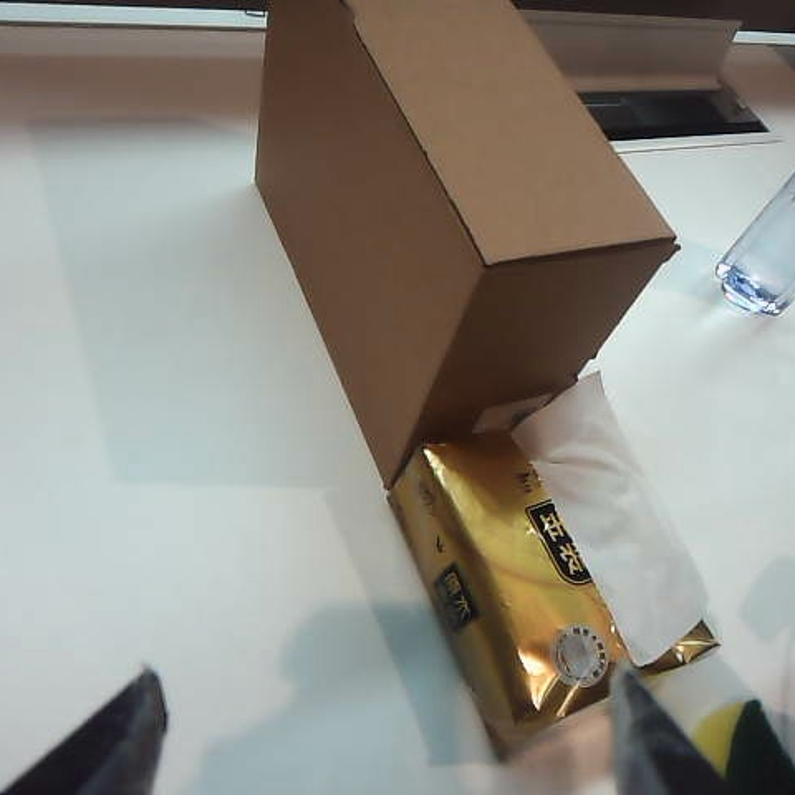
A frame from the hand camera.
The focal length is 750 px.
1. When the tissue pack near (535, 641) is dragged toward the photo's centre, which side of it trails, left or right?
right
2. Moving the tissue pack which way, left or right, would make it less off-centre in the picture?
left
